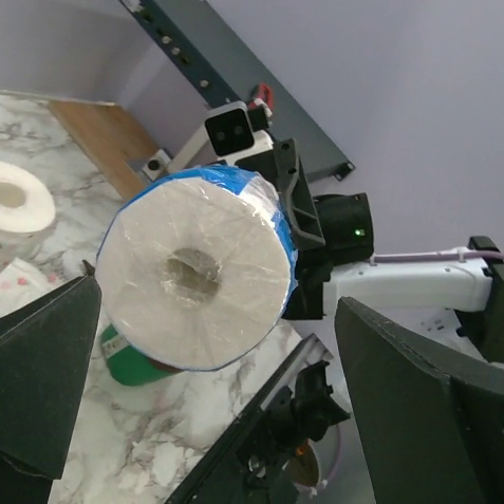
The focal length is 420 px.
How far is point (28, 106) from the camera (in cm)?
78.6
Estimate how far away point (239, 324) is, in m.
0.227
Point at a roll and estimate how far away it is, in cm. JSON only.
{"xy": [197, 260], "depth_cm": 22.0}
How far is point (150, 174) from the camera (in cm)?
86.8
